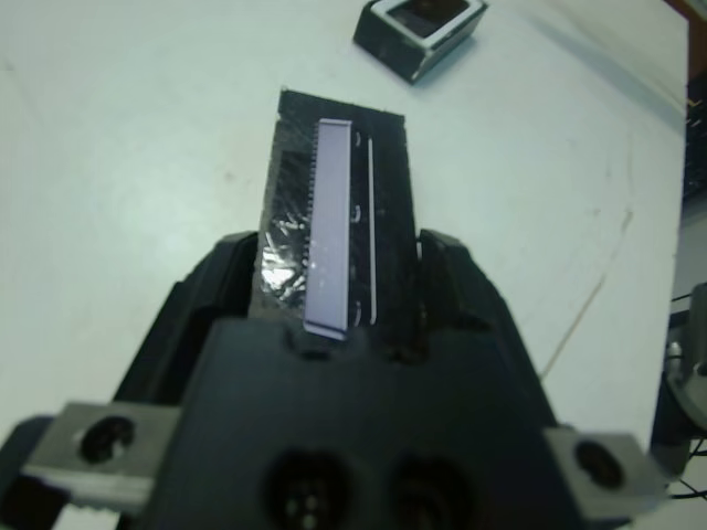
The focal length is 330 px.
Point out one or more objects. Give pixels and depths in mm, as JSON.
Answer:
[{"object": "lid", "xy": [337, 231], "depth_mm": 114}]

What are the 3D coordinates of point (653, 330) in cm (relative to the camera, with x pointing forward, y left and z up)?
(17.8, -17.8, -3.6)

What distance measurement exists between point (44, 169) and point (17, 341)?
0.230 feet

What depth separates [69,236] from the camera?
12.0 centimetres

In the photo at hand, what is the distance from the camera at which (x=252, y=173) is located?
0.506ft

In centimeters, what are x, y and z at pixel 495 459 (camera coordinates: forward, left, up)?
(4.4, -2.2, -2.6)

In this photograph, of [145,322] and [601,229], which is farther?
[601,229]

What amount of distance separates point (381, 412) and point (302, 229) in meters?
0.08

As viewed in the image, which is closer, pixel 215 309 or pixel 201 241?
pixel 215 309

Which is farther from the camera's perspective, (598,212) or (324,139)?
(598,212)

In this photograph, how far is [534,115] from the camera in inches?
9.05

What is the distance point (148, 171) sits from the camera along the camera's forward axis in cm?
14.0

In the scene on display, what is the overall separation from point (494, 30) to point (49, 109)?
1.012 ft

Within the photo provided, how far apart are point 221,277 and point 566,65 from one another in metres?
0.34

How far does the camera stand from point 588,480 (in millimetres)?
51

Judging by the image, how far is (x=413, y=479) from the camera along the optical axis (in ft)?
0.14

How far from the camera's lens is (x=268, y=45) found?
0.19 m

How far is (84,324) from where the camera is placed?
0.11 meters
